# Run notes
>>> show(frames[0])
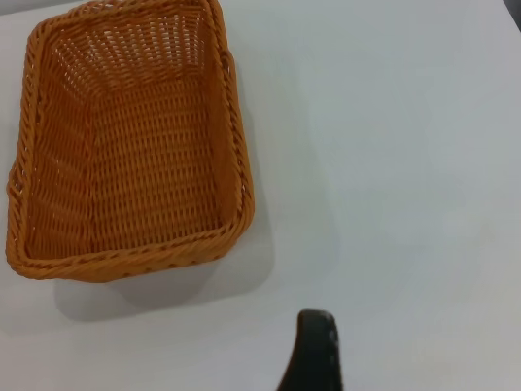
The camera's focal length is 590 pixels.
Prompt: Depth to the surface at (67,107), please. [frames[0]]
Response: 626 millimetres

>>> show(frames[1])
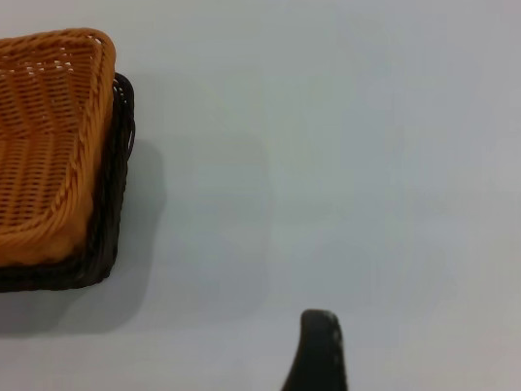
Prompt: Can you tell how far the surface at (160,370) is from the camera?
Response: 484 millimetres

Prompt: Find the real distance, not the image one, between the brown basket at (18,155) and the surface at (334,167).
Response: 308 millimetres

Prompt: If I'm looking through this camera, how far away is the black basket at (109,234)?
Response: 465 millimetres

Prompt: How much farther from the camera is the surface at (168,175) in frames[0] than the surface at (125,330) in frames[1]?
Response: 95 millimetres

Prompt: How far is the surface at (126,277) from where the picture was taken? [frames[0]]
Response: 521 millimetres

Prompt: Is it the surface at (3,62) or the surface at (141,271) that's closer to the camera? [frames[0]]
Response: the surface at (141,271)

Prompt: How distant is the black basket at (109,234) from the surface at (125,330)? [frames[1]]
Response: 93 millimetres

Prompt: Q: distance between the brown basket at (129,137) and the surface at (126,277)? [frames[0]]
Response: 175 millimetres

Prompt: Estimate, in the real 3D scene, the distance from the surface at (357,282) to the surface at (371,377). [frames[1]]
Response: 79 millimetres

